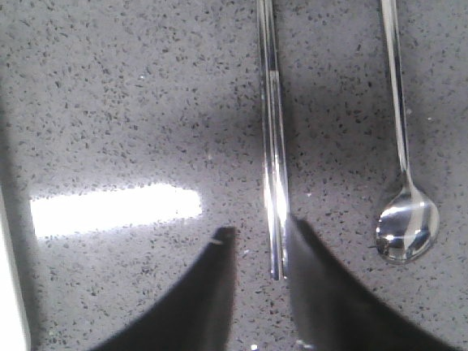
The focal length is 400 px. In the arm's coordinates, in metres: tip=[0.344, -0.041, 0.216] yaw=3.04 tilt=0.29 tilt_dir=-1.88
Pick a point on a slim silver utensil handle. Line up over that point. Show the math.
Slim silver utensil handle: pixel (274, 168)
Spot straight below the gripper: (253, 190)
Offset right in the picture ≈ 0.012 m
Offset up in the picture ≈ 0.012 m
Picture right, in the arm's axes = (cos(yaw), sin(yaw)) = (cos(3.04), sin(3.04)) = (-0.995, 0.101)
Picture up, in the arm's axes = (-sin(yaw), cos(yaw)) = (-0.101, -0.995)
Move = offset right × picture right + offset up × picture up = 0.012 × (-0.995, 0.101) + 0.012 × (-0.101, -0.995) = (-0.013, -0.011) m
Goal = tip + move = (0.344, -0.041) + (-0.013, -0.011) = (0.331, -0.052) m
Length of the move = √((-0.013)² + (-0.011)²) = 0.017 m
Already lined up (within 0.02 m)? 0.017 < 0.02, so yes
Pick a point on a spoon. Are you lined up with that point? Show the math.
Spoon: pixel (406, 231)
Spot straight below the gripper: (253, 190)
Offset right in the picture ≈ 0.087 m
Offset up in the picture ≈ -0.025 m
Picture right, in the arm's axes = (cos(yaw), sin(yaw)) = (cos(3.04), sin(3.04)) = (-0.995, 0.101)
Picture up, in the arm's axes = (-sin(yaw), cos(yaw)) = (-0.101, -0.995)
Move = offset right × picture right + offset up × picture up = 0.087 × (-0.995, 0.101) + (-0.025) × (-0.101, -0.995) = (-0.084, 0.034) m
Goal = tip + move = (0.344, -0.041) + (-0.084, 0.034) = (0.260, -0.007) m
Length of the move = √((-0.084)² + 0.034²) = 0.091 m
Lined up (within 0.02 m)? 0.091 ≥ 0.02, so no
